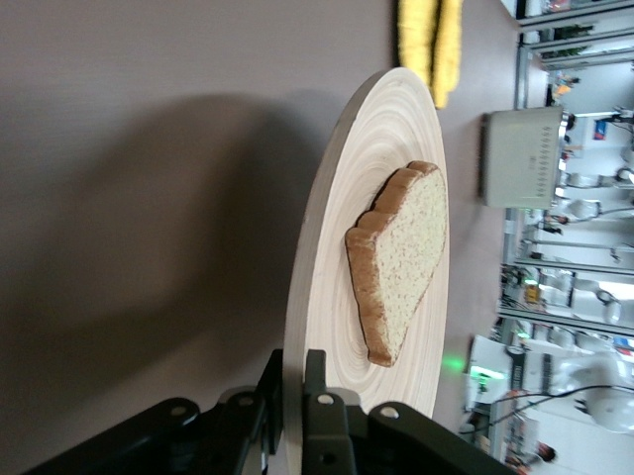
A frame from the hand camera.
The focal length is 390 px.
farther one between the spot at (73, 427) and the bread at (401, 257):
The bread at (401, 257).
the spot at (97, 336) camera distance:
17.3 centimetres.
camera-to-spot at (405, 180) distance:
26.4 centimetres.
the spot at (185, 215) depth value:
21.0 centimetres.
the spot at (242, 82) z distance from camera:
23.9 centimetres.
nearer item, the spot at (250, 286) vs the spot at (118, 325):
The spot at (118, 325).
Euclidean the spot at (405, 180)–the bread at (401, 257):
5.3 centimetres.
